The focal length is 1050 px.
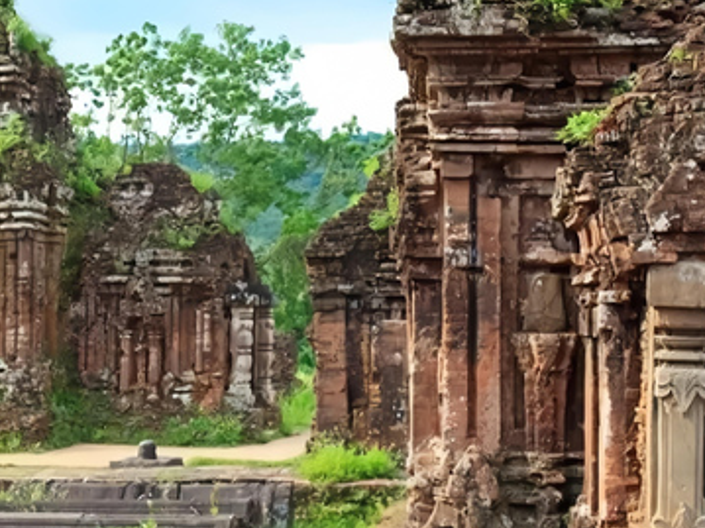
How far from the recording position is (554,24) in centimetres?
865

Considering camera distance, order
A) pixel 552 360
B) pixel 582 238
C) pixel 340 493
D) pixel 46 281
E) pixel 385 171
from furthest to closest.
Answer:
pixel 46 281 > pixel 385 171 > pixel 340 493 > pixel 552 360 > pixel 582 238

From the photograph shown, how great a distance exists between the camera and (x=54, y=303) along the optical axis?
68.6 feet

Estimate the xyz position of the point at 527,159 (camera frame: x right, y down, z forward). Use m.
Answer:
(1.50, -0.89, 8.92)

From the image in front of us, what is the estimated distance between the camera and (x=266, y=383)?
847 inches

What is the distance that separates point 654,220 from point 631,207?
0.17 metres

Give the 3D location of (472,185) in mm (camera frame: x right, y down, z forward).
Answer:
(1030, -672, 8941)

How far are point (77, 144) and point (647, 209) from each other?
19.4 m

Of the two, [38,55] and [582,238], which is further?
[38,55]

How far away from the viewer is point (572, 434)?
874 cm

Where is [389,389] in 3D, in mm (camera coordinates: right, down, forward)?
(595, 1987, 16463)

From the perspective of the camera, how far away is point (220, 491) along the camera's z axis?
12040 mm

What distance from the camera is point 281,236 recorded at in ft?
109

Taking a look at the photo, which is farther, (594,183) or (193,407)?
(193,407)

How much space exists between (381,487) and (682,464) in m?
7.29

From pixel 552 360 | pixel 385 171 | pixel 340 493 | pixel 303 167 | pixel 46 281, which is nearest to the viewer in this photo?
pixel 552 360

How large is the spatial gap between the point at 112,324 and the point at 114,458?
3.83 m

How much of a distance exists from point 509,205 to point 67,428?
1376 cm

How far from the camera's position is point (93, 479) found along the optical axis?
13166 millimetres

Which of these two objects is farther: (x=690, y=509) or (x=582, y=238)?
(x=582, y=238)

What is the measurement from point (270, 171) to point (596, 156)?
84.8 ft

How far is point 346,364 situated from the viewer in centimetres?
1669

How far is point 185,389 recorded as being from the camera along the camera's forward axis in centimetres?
2103
